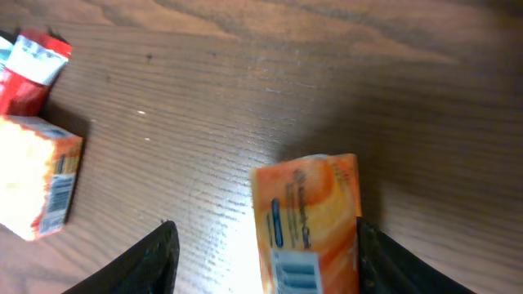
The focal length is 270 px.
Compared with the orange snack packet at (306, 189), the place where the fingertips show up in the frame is lower.
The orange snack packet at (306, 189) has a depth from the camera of 3 inches.
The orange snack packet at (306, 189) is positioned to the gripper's right.
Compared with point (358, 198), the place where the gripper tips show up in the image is lower.
